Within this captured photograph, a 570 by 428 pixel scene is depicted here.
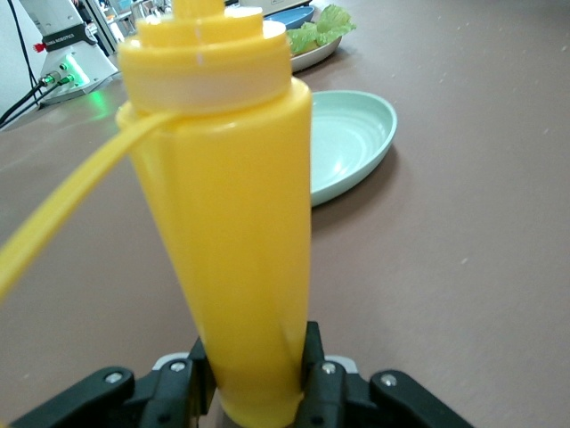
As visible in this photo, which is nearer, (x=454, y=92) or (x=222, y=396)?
(x=222, y=396)

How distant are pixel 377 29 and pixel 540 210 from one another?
523 mm

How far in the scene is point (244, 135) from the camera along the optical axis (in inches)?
2.99

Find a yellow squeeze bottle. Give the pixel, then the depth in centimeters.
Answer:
(223,223), 8.6 centimeters

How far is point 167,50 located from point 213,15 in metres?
0.012

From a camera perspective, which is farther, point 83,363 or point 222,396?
point 83,363

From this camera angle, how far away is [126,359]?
20.3 centimetres

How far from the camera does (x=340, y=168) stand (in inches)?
11.21

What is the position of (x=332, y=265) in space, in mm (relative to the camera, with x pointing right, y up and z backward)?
(28, -31, -215)

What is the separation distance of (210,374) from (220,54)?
114mm

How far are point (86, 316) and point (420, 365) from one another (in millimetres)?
221

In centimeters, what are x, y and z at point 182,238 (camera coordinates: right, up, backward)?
(-2.8, -0.6, -9.0)

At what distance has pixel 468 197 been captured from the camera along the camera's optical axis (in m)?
0.228

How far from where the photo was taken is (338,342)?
6.87 inches

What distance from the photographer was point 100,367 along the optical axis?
0.204 meters

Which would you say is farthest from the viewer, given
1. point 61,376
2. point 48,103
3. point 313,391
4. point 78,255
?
point 48,103

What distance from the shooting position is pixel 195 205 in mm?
83

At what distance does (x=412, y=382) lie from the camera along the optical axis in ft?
0.351
